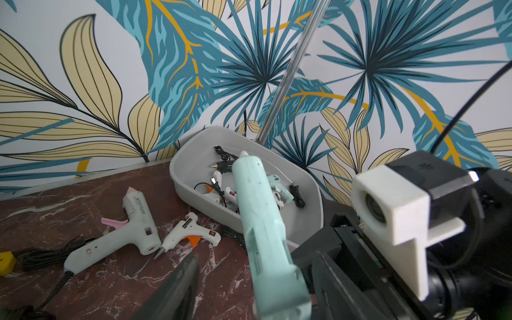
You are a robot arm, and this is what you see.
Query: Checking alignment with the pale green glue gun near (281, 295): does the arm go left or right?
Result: right
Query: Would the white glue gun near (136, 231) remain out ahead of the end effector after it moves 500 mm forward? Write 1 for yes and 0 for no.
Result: 0
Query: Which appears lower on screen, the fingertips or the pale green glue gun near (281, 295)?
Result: the pale green glue gun near (281, 295)
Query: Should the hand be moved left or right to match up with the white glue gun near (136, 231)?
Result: left
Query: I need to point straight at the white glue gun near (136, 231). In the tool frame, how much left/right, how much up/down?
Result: 250 mm left, then 208 mm down
